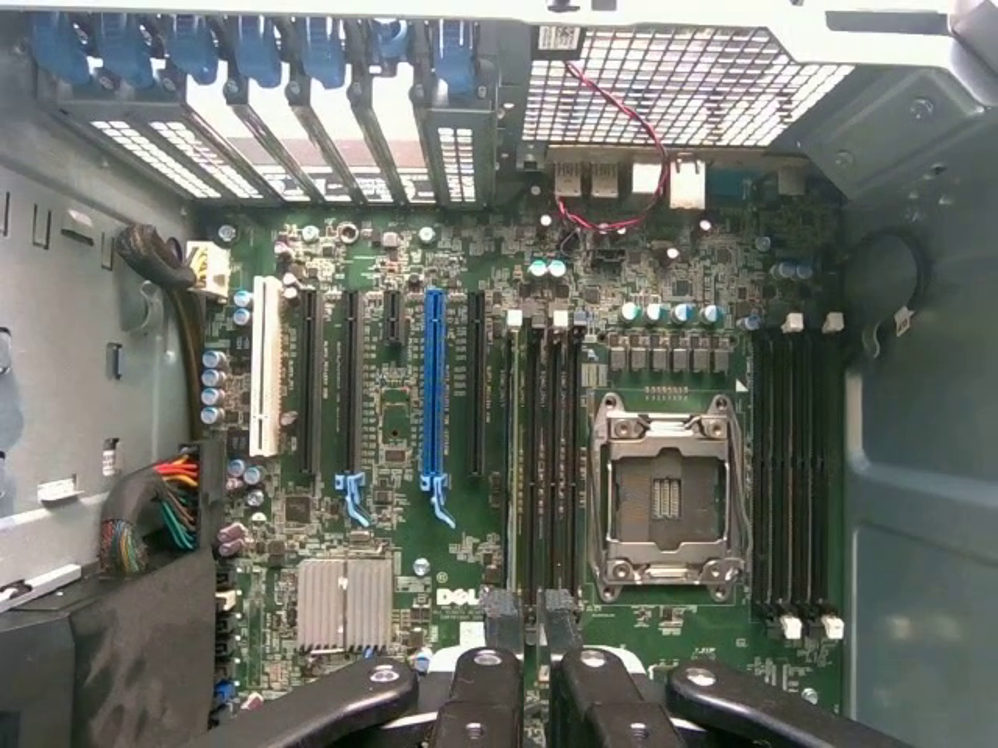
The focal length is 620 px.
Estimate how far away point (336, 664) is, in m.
0.302
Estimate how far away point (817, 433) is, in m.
0.309
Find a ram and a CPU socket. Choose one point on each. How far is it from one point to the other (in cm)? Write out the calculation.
Ram: pixel (515, 452), depth ≈ 30.4 cm
CPU socket: pixel (668, 499), depth ≈ 30.7 cm
Offset in the image plane ≈ 8.0 cm
Depth offset = 30.7 - 30.4 = 0.3 cm
Straight-line distance = sqrt(offset in the image plane^2 + depth offset^2) = sqrt(8.0^2 + 0.3^2) = 8.0 cm
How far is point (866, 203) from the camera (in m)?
0.268
